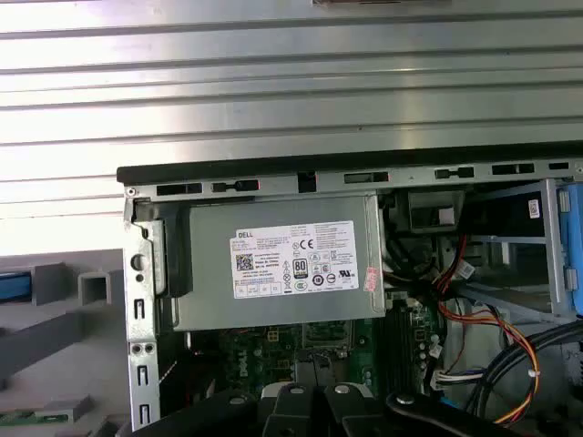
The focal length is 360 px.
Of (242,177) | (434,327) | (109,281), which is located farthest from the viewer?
(434,327)

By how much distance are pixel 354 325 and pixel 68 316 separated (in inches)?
11.23

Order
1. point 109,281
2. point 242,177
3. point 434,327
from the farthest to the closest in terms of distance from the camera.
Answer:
point 434,327 > point 109,281 > point 242,177

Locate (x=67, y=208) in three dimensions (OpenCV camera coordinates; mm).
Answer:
(-236, -14, 376)

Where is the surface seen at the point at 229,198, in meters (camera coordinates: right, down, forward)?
(-0.038, -0.014, 0.216)

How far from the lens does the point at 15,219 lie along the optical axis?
375mm

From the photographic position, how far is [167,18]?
383 millimetres

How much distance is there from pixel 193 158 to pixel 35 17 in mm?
228

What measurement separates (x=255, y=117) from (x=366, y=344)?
26.1 centimetres

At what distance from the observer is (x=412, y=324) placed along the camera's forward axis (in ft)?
1.187

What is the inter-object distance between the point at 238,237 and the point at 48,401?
1.011ft

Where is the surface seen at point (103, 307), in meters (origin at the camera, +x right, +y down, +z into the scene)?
(-0.194, 0.087, 0.368)

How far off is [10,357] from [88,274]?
87mm

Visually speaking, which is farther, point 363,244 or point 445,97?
point 445,97

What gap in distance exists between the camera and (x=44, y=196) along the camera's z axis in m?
0.376

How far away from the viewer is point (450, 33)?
0.391m

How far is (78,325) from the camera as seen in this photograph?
1.198 ft

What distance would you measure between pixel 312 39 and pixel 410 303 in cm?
29.7

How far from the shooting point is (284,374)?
356mm

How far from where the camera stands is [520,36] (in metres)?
0.393

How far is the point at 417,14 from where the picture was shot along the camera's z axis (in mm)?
391

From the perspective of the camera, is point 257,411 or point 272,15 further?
point 272,15

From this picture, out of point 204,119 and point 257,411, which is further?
point 204,119
